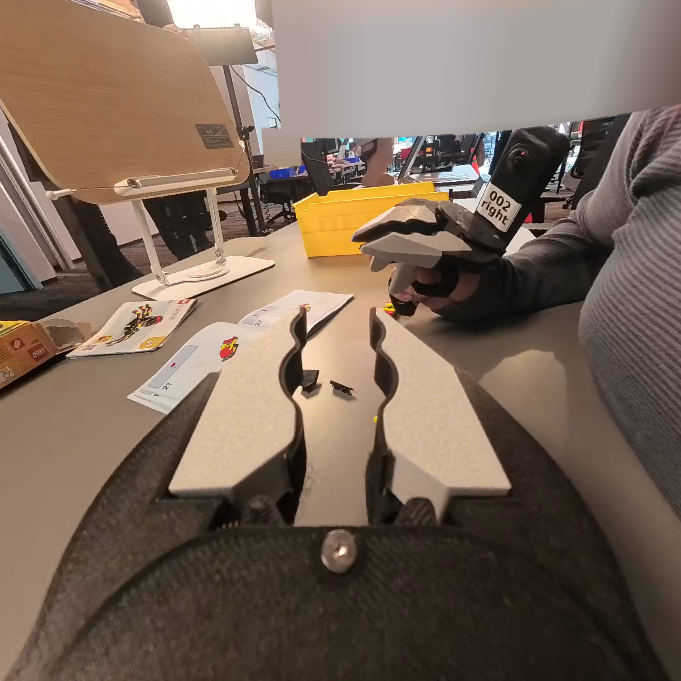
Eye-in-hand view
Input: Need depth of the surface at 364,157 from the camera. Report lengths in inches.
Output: 73.1 in.
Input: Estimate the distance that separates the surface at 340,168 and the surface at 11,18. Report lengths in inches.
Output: 203.5 in.
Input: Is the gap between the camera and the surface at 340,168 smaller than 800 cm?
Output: Yes.
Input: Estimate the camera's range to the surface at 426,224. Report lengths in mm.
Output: 255 mm.
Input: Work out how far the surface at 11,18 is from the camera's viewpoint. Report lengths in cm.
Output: 35.1 cm.
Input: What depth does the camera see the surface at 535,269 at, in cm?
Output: 33.0 cm.
